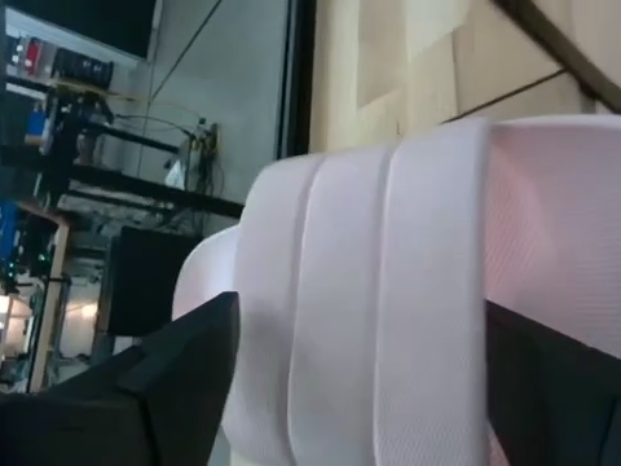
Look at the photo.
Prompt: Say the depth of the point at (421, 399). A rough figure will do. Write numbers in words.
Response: eight centimetres

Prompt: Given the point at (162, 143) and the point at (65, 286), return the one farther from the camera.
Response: the point at (162, 143)

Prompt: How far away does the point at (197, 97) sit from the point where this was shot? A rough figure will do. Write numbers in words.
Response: three hundred thirty centimetres

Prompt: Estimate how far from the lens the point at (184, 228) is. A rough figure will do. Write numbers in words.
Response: two hundred eighty-six centimetres

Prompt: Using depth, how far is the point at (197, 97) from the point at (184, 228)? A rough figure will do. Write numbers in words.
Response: one hundred twelve centimetres

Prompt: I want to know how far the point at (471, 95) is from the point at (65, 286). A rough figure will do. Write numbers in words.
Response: two hundred sixty-four centimetres

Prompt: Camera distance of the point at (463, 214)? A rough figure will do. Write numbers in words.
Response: nine centimetres

